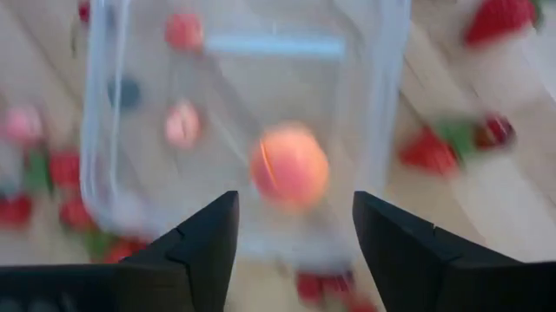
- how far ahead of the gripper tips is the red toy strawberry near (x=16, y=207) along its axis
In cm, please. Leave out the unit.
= 11.1
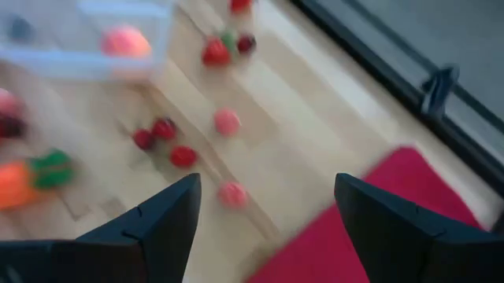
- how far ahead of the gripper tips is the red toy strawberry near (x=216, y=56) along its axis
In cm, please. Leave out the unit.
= 21.2
